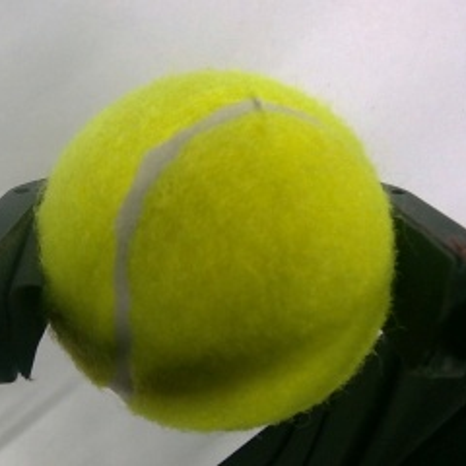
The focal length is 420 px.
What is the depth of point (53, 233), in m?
0.06
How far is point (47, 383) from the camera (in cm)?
17.9
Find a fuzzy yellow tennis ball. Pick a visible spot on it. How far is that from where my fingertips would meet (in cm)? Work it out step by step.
Where the fingertips would meet: pixel (205, 215), depth ≈ 10.8 cm
Fuzzy yellow tennis ball: pixel (212, 220), depth ≈ 5.2 cm
Ahead = object depth - fingertip depth = 5.2 - 10.8 = -5.6 cm
Right of the fingertips ≈ -0.2 cm
Down from the fingertips ≈ 0.3 cm
Total distance = √(ahead² + right² + down²) = √((-5.6)² + (-0.2)² + 0.3²) = 5.6 cm
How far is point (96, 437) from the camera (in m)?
0.19
